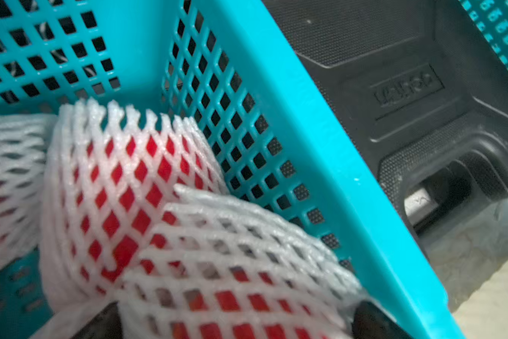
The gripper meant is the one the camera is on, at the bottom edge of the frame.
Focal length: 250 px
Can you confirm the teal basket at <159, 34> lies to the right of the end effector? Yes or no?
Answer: no
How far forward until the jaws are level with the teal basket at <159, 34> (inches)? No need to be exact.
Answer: 4 inches.
